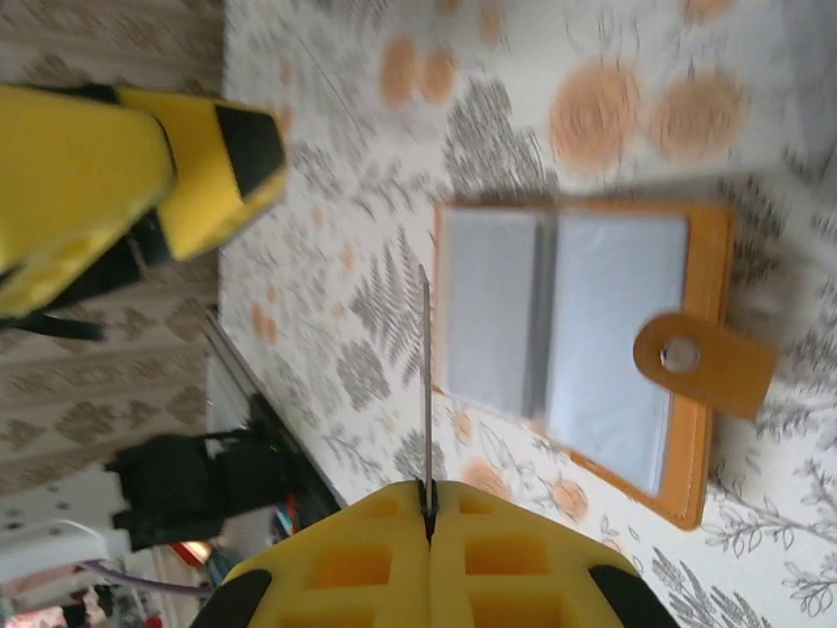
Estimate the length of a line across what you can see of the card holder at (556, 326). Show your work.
Real span ≈ 10.5 cm
Opposite edges: (601, 476), (607, 201)
Span in pixels = √((607 - 601)² + (476 - 201)²) = 275 px
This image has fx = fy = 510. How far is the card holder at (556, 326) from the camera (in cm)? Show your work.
Depth = focal length × real span / span in pixels = 510 × 10.5 / 275 = 19.5 cm
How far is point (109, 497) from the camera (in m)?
0.39
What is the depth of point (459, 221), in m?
0.24
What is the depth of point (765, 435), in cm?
16.1
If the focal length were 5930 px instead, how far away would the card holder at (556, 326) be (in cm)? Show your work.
Depth = focal length × real span / span in pixels = 5930 × 10.5 / 275 = 226.4 cm
